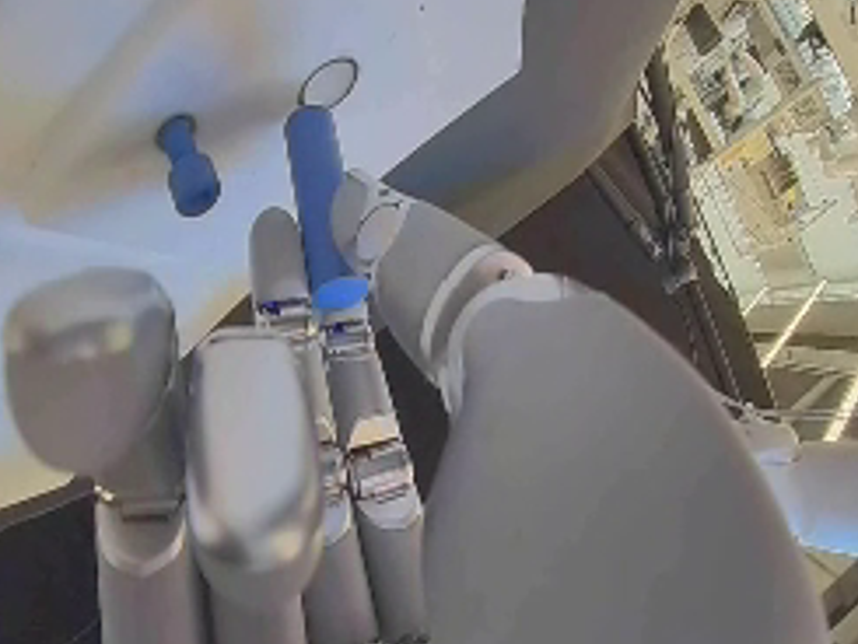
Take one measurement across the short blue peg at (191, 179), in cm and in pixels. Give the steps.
Physical span ≈ 2.4 cm
Endpoints: (175, 118), (202, 216)
Span in pixels = √((202 − 175)² + (216 − 118)²) = 102 px
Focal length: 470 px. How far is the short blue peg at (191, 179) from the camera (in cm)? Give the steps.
Distance from the camera = focal length × physical span ÷ span in pixels = 470 × 2.4 ÷ 102 = 11.1 cm
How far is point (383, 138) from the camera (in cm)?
20.4
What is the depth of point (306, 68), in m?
0.13
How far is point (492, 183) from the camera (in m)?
0.39
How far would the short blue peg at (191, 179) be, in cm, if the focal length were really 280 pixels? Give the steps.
Distance from the camera = focal length × physical span ÷ span in pixels = 280 × 2.4 ÷ 102 = 6.6 cm
